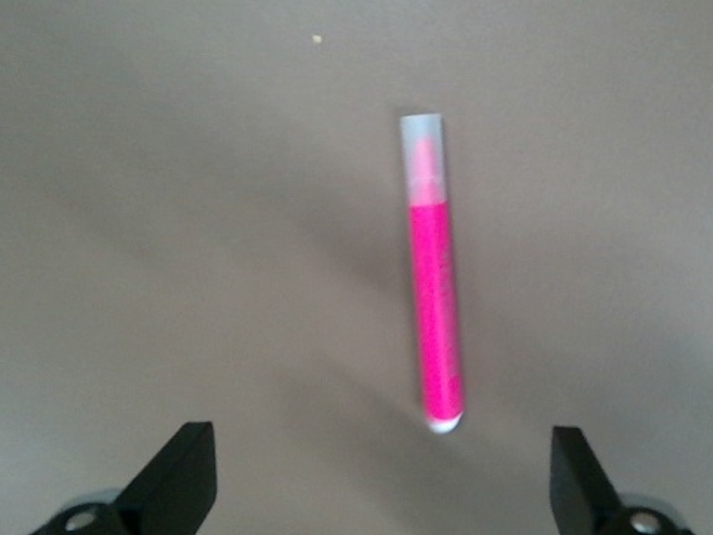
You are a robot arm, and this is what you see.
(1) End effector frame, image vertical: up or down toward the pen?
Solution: Up
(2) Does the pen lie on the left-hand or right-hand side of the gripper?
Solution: Right
